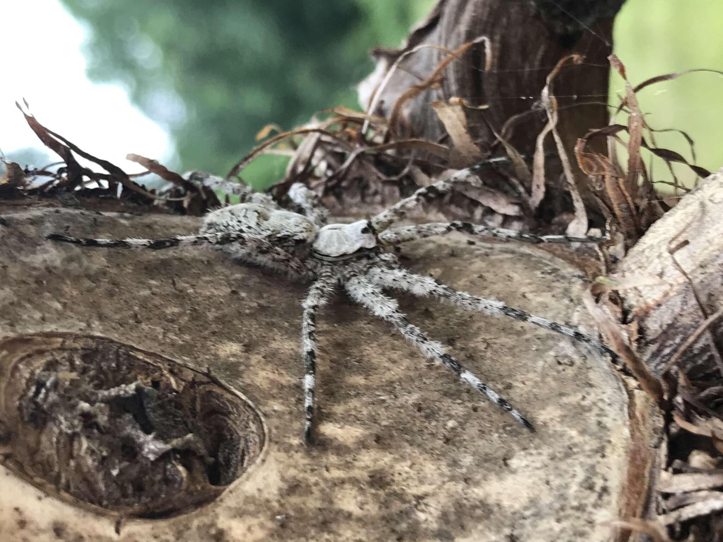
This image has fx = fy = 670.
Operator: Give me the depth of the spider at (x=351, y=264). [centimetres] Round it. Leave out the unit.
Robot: 9
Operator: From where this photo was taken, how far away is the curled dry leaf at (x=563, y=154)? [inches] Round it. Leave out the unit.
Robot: 3
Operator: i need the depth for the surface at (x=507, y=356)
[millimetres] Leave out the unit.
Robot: 69
